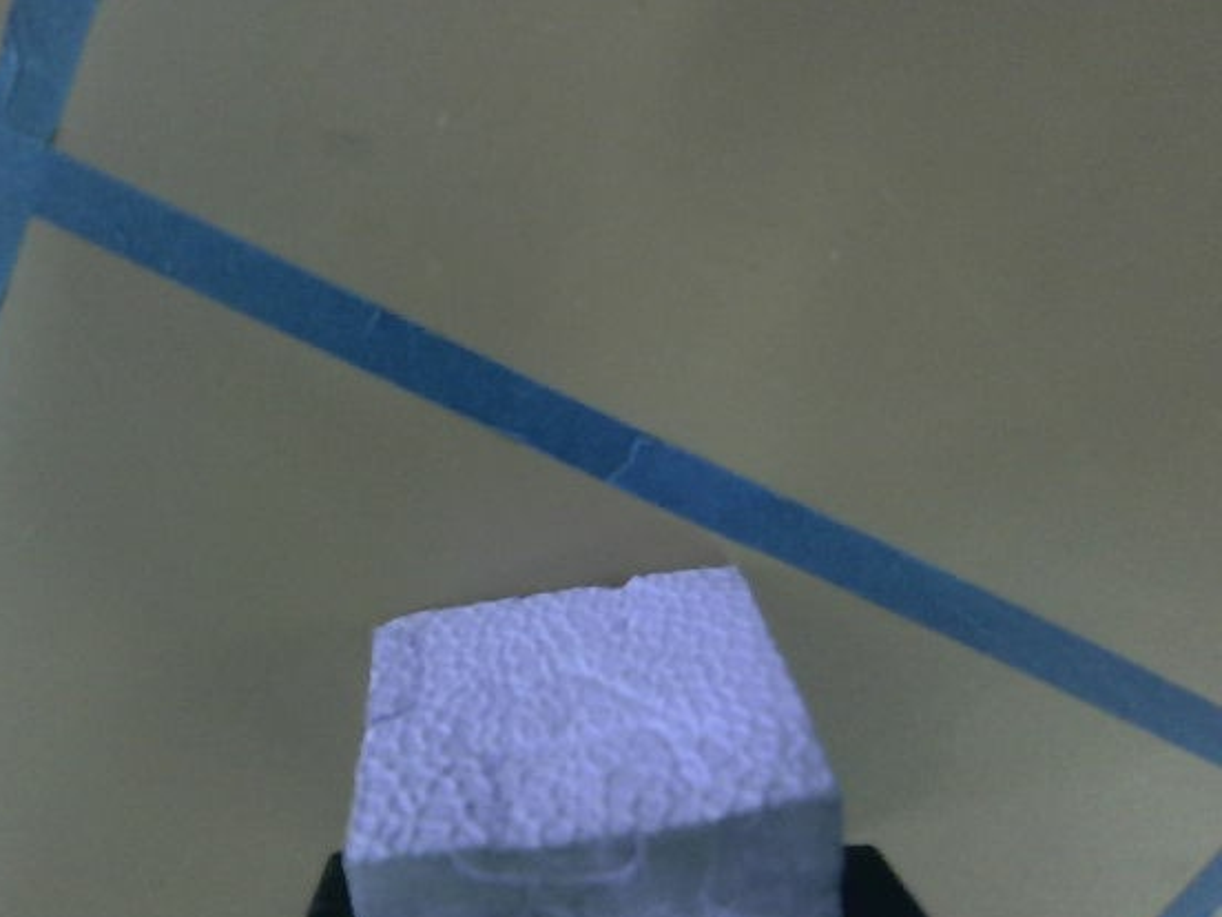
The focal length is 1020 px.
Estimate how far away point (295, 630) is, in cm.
17.0
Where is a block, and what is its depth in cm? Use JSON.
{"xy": [589, 802], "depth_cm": 11.9}
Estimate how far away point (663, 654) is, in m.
0.142
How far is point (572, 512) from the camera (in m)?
0.163
